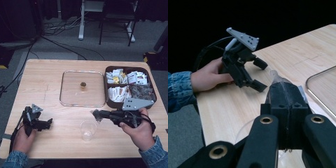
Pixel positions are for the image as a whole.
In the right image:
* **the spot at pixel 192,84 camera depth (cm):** 40.5
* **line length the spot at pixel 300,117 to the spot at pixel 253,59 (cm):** 37.2
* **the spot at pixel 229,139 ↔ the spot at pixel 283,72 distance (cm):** 23.0
